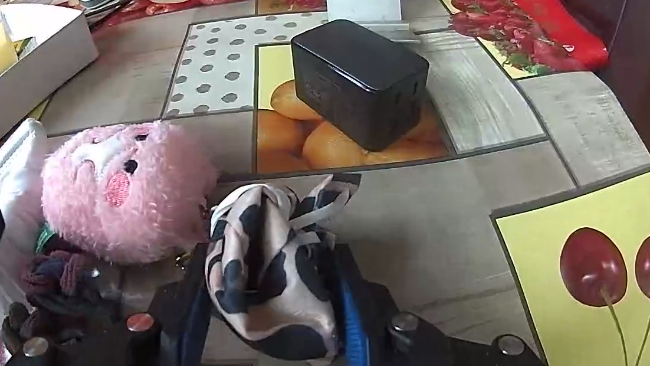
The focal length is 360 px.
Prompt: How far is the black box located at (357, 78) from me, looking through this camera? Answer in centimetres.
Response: Close to 15.0 centimetres.

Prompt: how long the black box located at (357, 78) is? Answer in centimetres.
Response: Approximately 7.3 centimetres.

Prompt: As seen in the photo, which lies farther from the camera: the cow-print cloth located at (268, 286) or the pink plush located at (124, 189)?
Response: I think the pink plush.

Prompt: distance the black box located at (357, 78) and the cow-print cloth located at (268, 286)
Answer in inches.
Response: Roughly 3.8 inches in a straight line.

